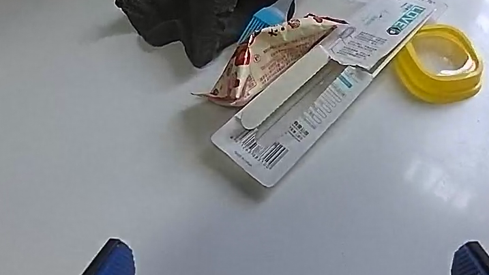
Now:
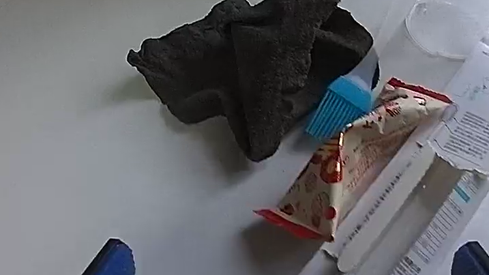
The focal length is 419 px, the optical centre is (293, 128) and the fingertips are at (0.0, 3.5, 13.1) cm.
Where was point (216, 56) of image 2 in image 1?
[178, 0]
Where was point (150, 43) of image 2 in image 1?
out of view
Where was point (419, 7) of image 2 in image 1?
out of view
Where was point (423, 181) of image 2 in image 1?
[318, 75]
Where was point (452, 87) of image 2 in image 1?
[354, 17]
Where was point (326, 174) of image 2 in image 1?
[237, 60]
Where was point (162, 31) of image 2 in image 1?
out of view
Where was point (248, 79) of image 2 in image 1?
[195, 8]
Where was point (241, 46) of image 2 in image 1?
out of view
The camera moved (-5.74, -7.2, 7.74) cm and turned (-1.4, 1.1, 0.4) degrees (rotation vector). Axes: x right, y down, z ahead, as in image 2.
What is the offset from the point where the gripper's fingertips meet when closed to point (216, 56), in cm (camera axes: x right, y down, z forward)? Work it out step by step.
Same point in image 1: (178, 0)
Lens distortion: too large to triangulate
Depth ~ 25.4 cm
Right of the camera ~ -4.8 cm
Down from the camera ~ -4.5 cm
Offset = (right, down, depth) - fingertips = (-4.8, -4.5, 25.4) - (0.0, 3.5, 13.1) = (-4.8, -8.0, 12.3) cm
Between the fingers? no
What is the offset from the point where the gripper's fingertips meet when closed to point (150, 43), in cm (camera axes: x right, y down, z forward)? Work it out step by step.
Same point in image 1: out of view, so can't triangulate
Depth ~ 24.8 cm
Right of the camera ~ -9.0 cm
Down from the camera ~ -5.4 cm
Offset = (right, down, depth) - fingertips = (-9.0, -5.4, 24.8) - (0.0, 3.5, 13.1) = (-9.0, -8.9, 11.7) cm
Between the fingers? no
